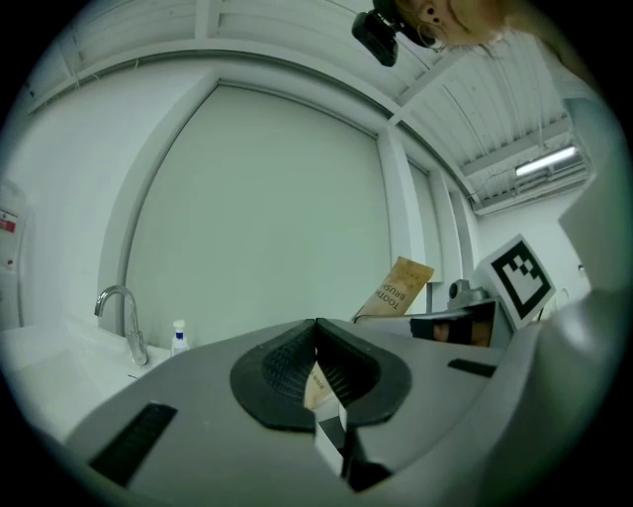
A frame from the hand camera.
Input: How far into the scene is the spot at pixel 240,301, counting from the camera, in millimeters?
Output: About 571 millimeters from the camera.
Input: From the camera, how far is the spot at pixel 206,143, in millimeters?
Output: I'd say 594 millimeters.
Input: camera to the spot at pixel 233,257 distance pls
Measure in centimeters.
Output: I'd say 59 centimeters.
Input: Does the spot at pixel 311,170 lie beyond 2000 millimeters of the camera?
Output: no
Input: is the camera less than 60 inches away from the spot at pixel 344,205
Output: yes
